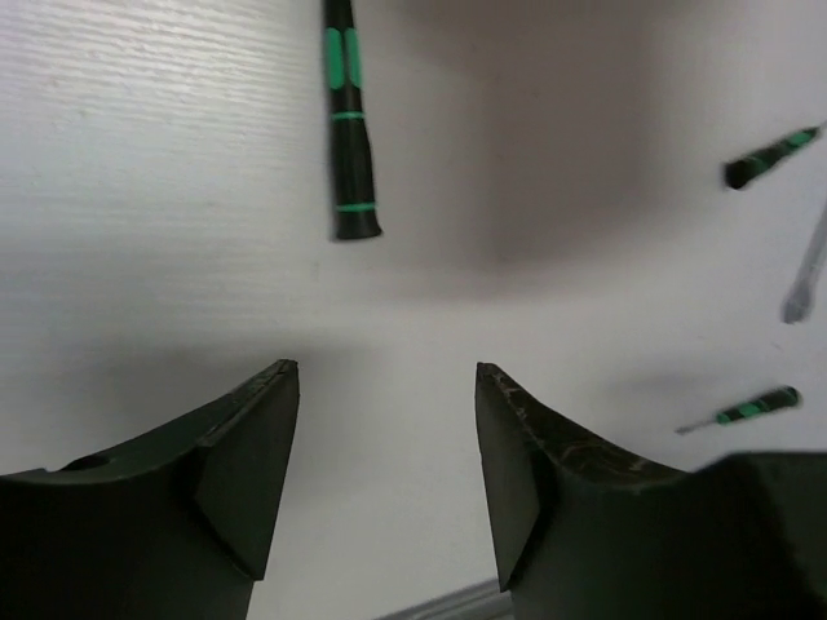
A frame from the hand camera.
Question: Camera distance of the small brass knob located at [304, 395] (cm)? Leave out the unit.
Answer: Not in frame.

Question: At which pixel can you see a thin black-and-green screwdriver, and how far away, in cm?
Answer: [346, 116], 20 cm

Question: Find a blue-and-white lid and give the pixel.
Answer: No blue-and-white lid in view.

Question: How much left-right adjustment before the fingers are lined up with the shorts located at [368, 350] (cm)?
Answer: Can't see any shorts.

